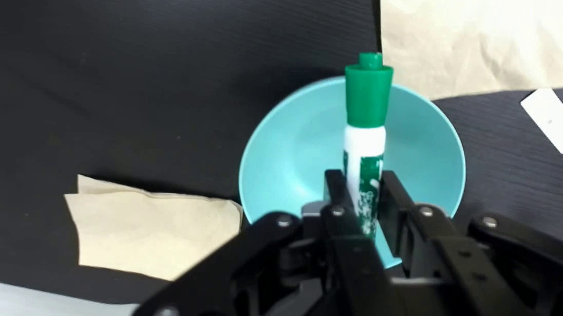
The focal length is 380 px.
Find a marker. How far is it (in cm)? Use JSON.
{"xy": [368, 75], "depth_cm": 13.1}
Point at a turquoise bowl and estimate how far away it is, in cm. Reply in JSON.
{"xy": [293, 149], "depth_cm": 33.7}
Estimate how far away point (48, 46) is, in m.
0.305
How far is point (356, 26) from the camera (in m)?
0.299
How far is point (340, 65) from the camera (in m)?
0.312
